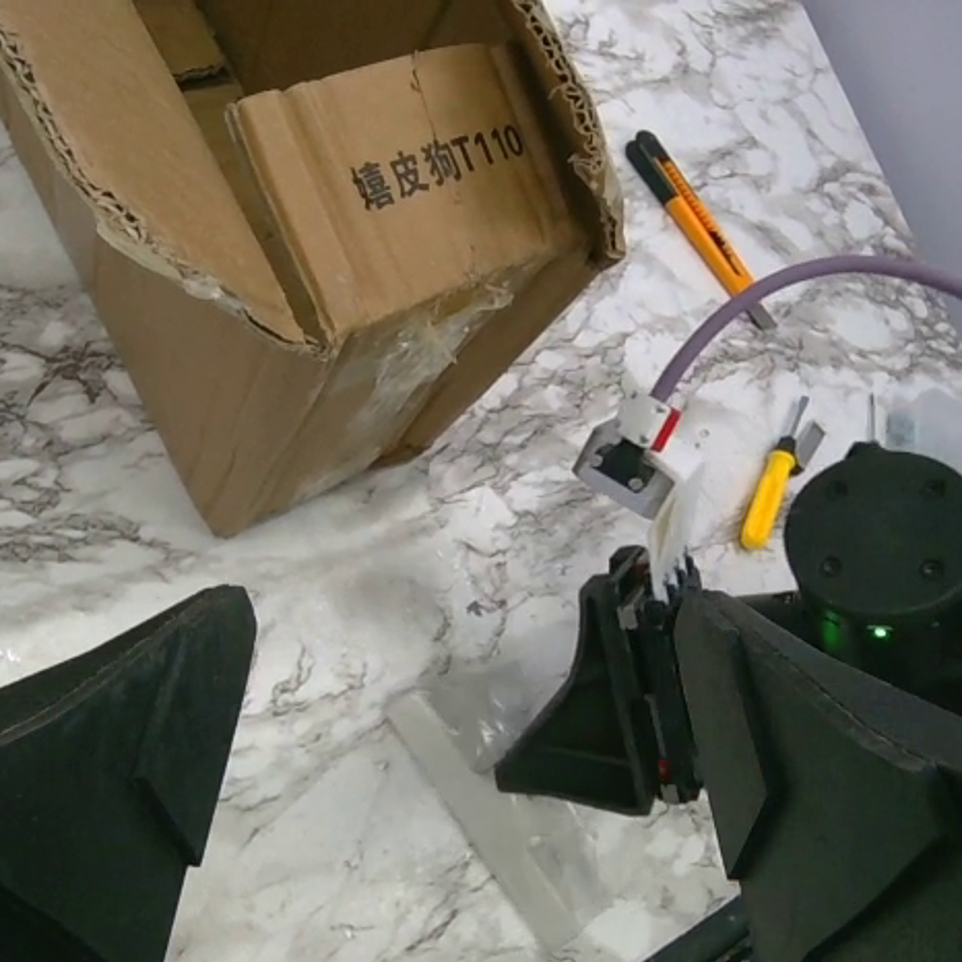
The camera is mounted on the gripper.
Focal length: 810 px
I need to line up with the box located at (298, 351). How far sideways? 47 millimeters to the left
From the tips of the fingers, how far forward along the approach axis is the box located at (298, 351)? 88 millimeters
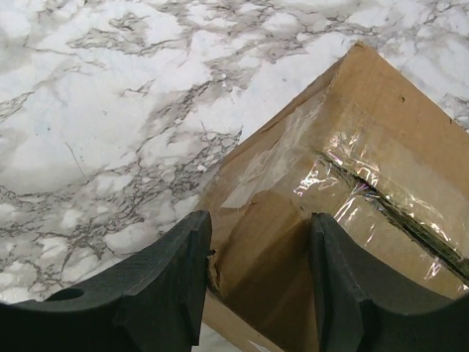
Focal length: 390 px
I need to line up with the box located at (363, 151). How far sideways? 43 millimeters to the right
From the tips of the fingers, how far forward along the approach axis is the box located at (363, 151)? 30 millimeters
